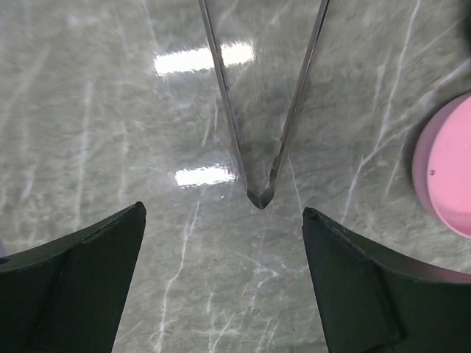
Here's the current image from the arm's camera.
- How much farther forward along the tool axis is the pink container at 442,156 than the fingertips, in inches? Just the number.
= 3.0
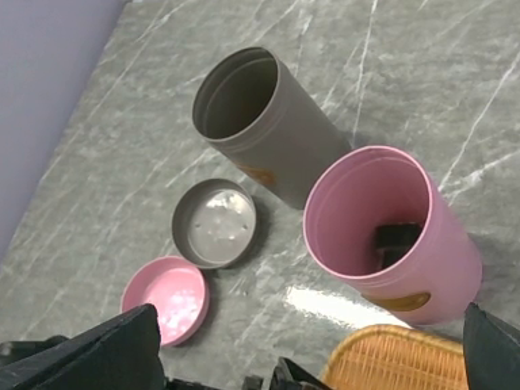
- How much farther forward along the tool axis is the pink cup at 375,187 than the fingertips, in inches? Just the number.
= 10.0
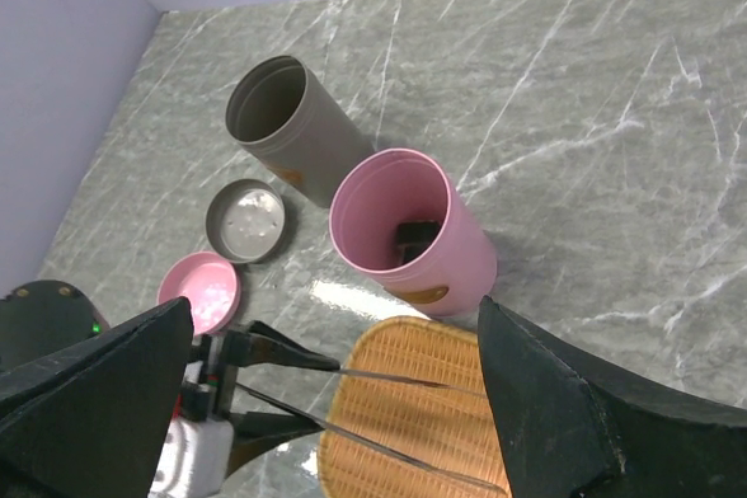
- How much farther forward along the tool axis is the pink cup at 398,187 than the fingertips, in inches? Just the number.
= 10.0
